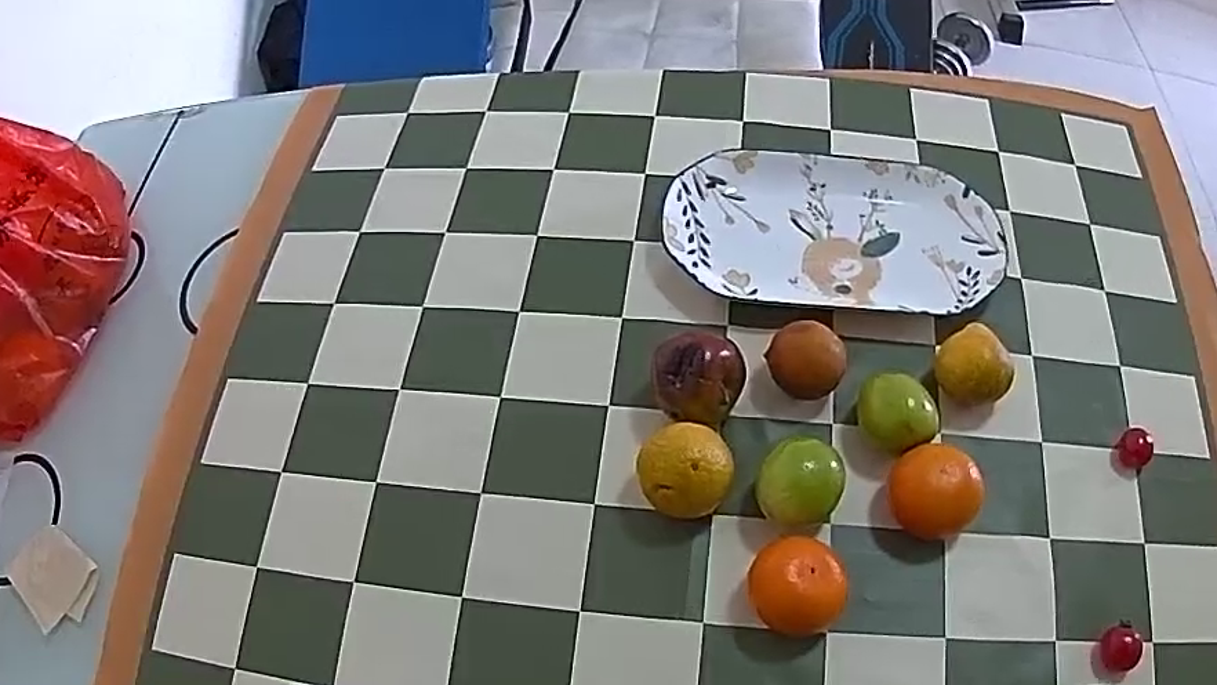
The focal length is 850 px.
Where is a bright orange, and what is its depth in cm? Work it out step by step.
Pixel: (794, 582)
Edge pixels: (762, 550), (833, 621)
Apparent size = sqrt((833 - 762)**2 + (621 - 550)**2) = 100 px
Real size ~ 6.2 cm
Distance from the camera = focal length * real size / apparent size = 850 * 6.2 / 100 = 52.7 cm
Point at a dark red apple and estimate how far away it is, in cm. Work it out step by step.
Pixel: (693, 370)
Edge pixels: (651, 365), (743, 385)
Apparent size = sqrt((743 - 651)**2 + (385 - 365)**2) = 94 px
Real size ~ 6.3 cm
Distance from the camera = focal length * real size / apparent size = 850 * 6.3 / 94 = 57.0 cm
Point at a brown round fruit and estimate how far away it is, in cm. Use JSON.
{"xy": [809, 351], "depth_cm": 57.1}
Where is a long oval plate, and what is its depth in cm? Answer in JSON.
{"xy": [770, 227], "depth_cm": 67.1}
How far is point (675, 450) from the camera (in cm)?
53.3
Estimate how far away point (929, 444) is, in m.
0.558
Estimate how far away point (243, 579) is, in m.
0.547
